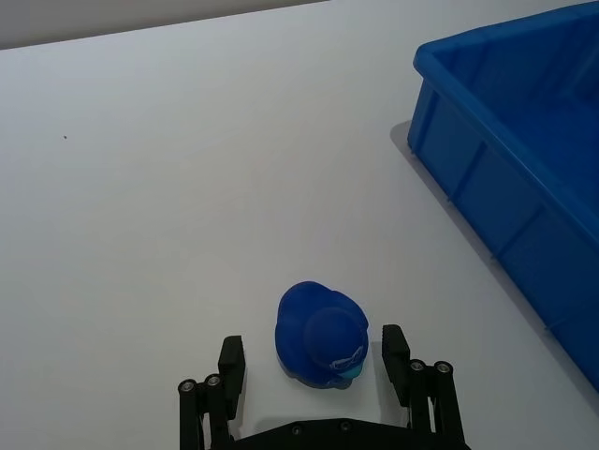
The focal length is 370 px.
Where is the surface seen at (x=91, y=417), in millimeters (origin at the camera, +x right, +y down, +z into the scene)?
(-100, 94, 173)

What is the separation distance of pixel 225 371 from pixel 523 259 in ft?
0.544

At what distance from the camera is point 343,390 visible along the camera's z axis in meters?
0.182

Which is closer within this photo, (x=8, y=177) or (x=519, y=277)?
(x=519, y=277)

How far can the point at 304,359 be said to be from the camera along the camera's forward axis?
0.168m

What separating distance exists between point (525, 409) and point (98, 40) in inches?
16.71

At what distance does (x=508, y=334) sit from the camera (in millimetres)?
199

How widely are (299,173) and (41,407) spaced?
19.3cm

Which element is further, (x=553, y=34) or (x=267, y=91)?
(x=267, y=91)

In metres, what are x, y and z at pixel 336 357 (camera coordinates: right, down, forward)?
(0.015, 0.058, 0.156)

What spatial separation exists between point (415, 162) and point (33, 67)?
0.329m

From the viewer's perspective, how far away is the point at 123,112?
289 mm

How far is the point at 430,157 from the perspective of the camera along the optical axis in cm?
25.3

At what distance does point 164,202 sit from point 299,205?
0.089 meters

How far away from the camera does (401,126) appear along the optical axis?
28.9 centimetres

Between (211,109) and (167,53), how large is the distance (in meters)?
0.087

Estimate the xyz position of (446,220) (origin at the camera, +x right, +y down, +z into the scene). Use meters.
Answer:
(0.095, 0.001, 0.240)

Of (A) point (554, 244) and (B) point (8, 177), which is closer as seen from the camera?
(A) point (554, 244)

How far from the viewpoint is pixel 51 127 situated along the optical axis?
0.913ft

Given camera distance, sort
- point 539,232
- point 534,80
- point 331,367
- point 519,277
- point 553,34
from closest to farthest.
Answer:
1. point 331,367
2. point 539,232
3. point 519,277
4. point 553,34
5. point 534,80

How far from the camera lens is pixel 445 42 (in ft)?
0.733

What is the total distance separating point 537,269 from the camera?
0.191m

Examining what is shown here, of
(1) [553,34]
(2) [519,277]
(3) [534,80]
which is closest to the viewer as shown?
(2) [519,277]
